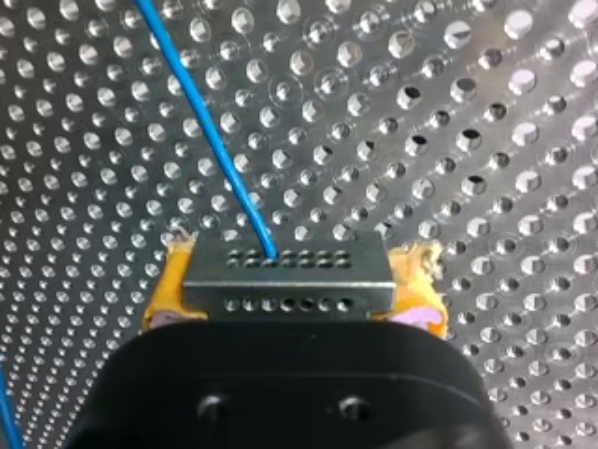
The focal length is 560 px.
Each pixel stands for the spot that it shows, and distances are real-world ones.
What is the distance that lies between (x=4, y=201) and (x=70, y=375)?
148mm

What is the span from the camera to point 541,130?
210 mm

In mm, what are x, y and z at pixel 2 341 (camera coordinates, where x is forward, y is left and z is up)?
(421, 223, -88)

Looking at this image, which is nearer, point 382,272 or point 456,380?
point 456,380

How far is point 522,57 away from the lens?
20.0 cm

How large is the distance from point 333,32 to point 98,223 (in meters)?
0.178

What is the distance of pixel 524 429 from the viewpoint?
0.956 feet

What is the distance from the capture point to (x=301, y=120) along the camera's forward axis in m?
0.241

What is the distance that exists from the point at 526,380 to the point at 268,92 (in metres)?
0.184

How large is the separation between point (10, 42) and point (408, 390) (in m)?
0.272

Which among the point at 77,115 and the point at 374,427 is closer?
the point at 374,427

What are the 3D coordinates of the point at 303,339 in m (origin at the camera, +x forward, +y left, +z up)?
(0.085, -0.001, -0.017)

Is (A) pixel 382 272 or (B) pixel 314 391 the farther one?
(A) pixel 382 272

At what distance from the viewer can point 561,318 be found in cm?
25.2

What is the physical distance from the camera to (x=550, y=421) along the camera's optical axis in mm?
284

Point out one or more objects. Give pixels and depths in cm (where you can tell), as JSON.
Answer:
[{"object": "connector", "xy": [284, 275], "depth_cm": 11.0}, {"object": "table", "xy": [499, 141], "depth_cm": 21.8}, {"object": "cable", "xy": [210, 122]}]

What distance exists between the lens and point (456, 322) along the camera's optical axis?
0.269m

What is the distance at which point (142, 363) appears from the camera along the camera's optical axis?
80 mm
